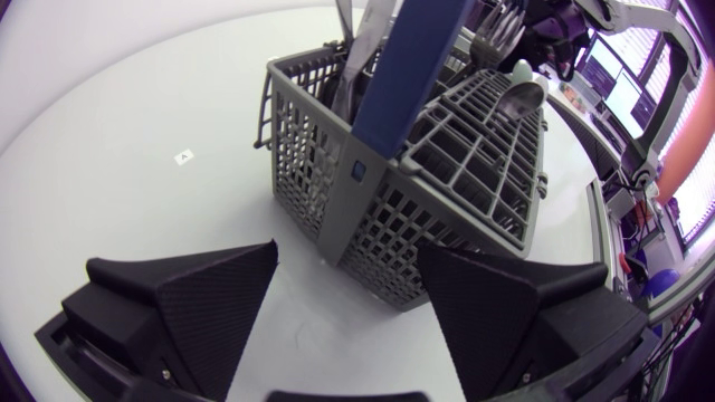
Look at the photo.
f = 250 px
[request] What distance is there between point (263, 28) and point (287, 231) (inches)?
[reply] 18.4
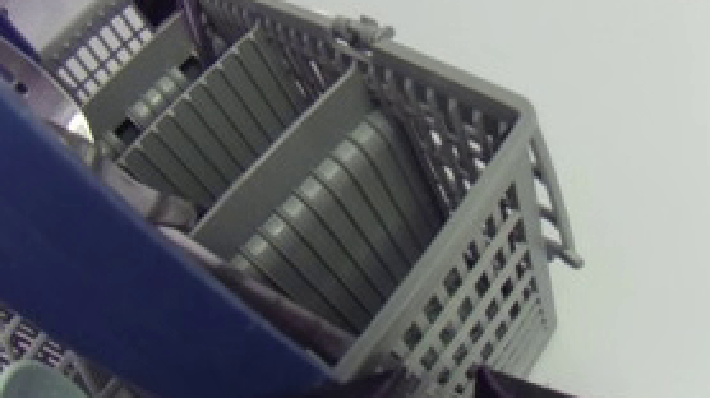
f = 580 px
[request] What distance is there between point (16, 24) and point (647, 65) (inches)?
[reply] 30.7
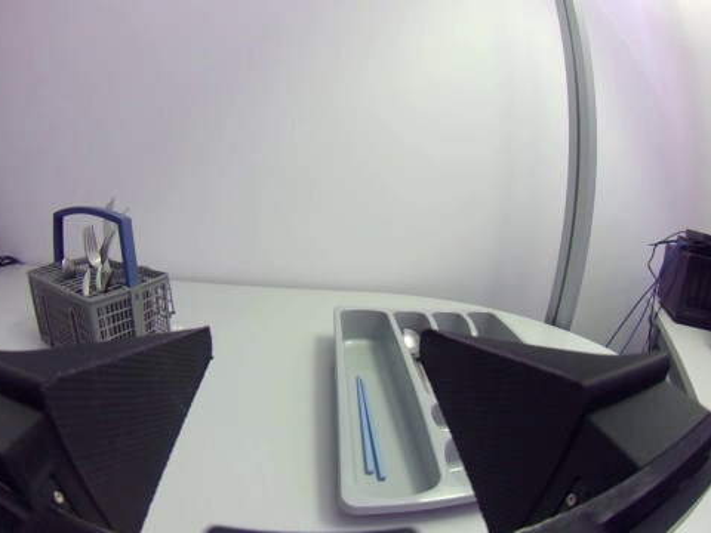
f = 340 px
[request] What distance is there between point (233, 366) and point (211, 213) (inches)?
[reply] 17.6
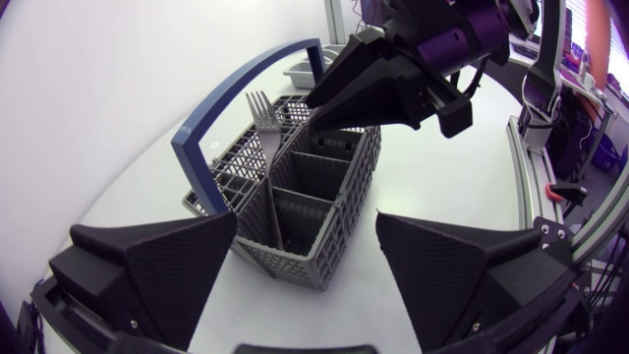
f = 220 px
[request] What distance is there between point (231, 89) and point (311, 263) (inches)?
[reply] 5.2
